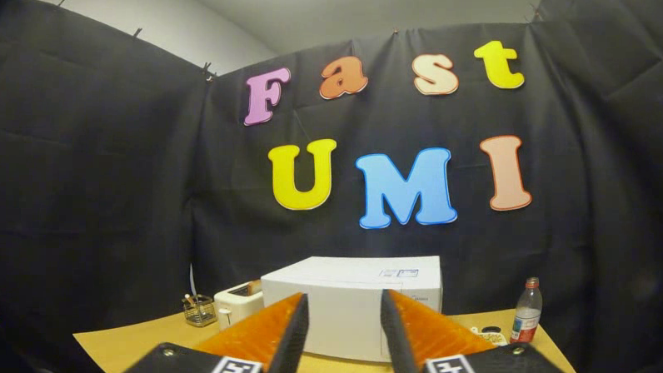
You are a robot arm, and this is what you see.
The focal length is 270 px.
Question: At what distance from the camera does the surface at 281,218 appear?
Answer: about 107.0 cm

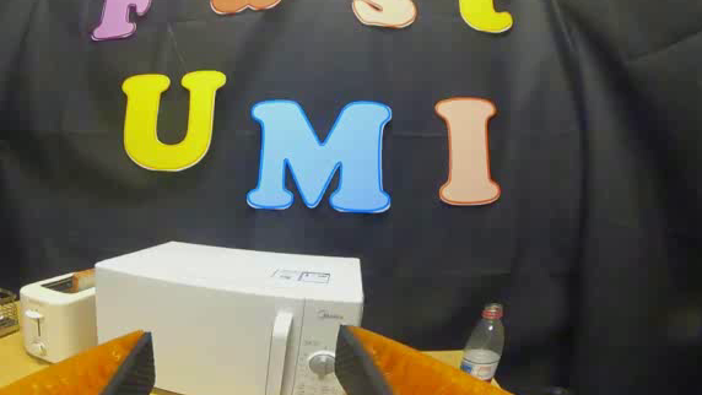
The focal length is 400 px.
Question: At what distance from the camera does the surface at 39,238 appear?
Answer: about 89.4 cm

